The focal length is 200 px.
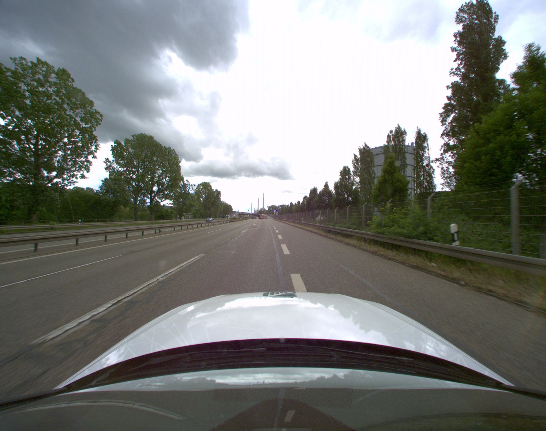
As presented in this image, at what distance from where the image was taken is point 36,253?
8.99 metres

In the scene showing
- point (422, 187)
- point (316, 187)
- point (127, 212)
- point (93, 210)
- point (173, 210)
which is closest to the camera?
point (422, 187)

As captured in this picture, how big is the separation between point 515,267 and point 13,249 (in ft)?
62.3

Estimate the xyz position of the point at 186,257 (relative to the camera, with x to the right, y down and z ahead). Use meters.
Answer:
(-3.48, 1.63, 7.85)

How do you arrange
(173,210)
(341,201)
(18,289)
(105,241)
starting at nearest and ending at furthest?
1. (18,289)
2. (105,241)
3. (341,201)
4. (173,210)

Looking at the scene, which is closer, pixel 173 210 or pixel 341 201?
pixel 341 201

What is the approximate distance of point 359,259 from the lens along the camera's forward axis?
707 centimetres

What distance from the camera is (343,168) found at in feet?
74.2

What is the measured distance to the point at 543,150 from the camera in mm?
5675

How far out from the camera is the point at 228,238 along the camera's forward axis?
47.8ft

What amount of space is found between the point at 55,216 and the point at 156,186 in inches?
1091

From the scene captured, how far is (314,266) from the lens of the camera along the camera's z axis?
6078 mm

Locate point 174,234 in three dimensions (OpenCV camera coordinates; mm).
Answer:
(-9416, 1862, 18899)

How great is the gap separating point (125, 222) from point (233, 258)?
146 ft

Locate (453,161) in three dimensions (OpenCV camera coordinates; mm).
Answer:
(7183, -2113, 8297)

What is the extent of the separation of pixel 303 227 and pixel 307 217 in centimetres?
442

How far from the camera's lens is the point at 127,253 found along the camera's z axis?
8.95 meters

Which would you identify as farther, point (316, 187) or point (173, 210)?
point (173, 210)

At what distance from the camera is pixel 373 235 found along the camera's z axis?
9555mm

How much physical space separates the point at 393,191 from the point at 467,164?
6.84 meters

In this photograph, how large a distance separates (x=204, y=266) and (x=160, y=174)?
59.1 meters

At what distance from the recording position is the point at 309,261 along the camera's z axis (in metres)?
6.69

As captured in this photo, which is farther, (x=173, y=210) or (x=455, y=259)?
(x=173, y=210)
